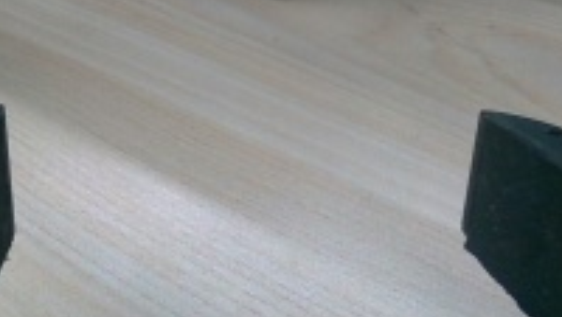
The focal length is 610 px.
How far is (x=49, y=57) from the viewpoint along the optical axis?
0.150 meters

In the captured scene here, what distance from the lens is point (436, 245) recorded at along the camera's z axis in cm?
12.0

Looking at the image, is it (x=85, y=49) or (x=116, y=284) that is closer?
(x=116, y=284)

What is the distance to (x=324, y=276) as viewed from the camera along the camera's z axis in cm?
11.4

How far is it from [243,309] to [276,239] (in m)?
0.016

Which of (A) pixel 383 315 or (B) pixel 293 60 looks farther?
(B) pixel 293 60

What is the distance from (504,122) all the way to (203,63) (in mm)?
85

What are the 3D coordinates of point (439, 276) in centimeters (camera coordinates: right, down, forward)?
(2.7, 2.0, 11.6)

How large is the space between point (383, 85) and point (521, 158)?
0.072 metres

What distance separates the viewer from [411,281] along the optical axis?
0.115 m

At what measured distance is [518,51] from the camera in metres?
0.158

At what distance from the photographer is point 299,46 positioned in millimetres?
157

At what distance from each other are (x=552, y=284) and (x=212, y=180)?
0.068 m

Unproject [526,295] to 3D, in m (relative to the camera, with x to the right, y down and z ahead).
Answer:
(0.029, 0.016, 0.081)

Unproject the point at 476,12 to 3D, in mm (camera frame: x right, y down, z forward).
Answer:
(51, -39, 169)

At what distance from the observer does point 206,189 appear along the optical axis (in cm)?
12.5

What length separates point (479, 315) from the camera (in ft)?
0.365

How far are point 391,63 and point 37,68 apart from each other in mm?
88

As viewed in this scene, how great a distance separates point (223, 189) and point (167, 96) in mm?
31

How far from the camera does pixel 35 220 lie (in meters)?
0.118

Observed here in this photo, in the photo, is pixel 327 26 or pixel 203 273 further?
pixel 327 26
